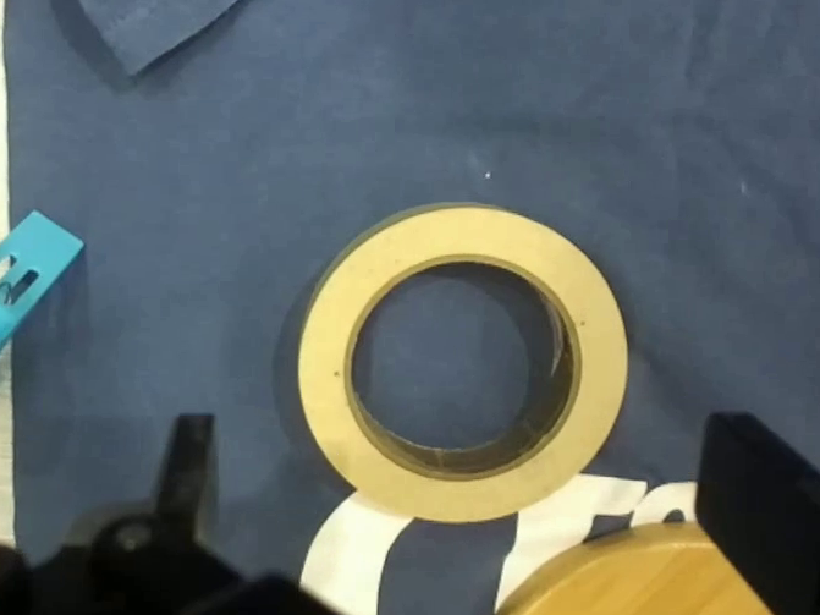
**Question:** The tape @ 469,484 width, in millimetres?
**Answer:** 113 mm

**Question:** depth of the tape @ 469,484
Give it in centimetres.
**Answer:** 32.9 cm

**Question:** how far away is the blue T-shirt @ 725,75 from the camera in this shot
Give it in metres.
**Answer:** 0.308 m

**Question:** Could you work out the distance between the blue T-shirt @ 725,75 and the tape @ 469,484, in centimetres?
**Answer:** 16.8 cm

